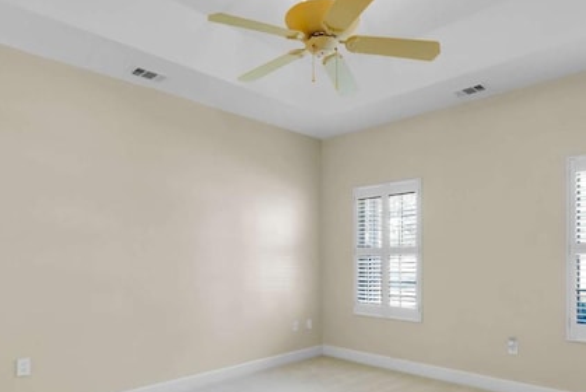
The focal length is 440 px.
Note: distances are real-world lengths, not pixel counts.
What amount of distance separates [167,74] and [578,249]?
376 centimetres

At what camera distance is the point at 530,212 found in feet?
12.9

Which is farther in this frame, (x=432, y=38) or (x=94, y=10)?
(x=432, y=38)

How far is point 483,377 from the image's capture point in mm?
4050

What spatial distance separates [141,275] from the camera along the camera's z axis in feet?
13.1

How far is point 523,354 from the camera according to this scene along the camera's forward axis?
381cm

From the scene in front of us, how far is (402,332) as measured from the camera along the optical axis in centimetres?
475

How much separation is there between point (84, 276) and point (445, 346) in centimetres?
344

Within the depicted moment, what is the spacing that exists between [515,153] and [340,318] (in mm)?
2756

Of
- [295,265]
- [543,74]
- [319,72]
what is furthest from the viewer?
[295,265]

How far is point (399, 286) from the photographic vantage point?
191 inches

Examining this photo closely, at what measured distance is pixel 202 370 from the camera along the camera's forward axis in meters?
4.32

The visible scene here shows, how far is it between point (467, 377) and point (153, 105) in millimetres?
3962

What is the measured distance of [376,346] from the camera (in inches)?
196

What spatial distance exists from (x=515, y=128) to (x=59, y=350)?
4341mm

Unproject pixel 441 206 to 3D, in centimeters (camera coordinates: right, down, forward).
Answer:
(155, 11, 457)

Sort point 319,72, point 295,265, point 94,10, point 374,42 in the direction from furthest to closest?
point 295,265, point 319,72, point 94,10, point 374,42

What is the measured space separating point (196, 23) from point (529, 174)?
3.14 metres

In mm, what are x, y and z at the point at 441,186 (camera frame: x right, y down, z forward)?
(1555, -89, 4598)

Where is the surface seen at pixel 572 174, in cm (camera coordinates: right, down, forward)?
(238, -18, 370)

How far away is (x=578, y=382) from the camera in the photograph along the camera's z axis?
3.47 meters

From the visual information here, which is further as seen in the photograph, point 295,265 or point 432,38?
point 295,265

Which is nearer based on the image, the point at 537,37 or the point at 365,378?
the point at 537,37
